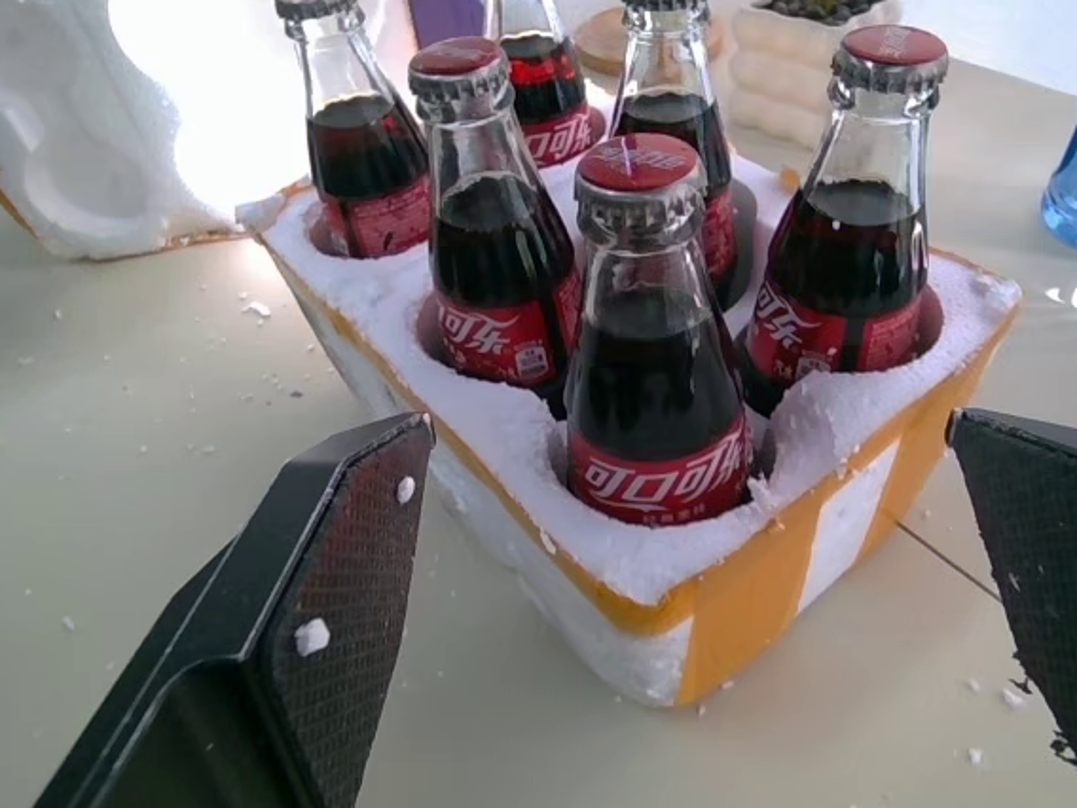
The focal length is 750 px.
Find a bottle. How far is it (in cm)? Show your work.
Location: (658, 431)
Edge pixels: (659, 135), (659, 524)
Span in pixels = 524 - 135 = 389 px
Physical span ≈ 9.5 cm
Distance from the camera = focal length × physical span / span in pixels = 750 × 9.5 / 389 = 18.3 cm
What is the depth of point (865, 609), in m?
0.270
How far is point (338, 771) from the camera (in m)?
0.069
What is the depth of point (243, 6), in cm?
39.9
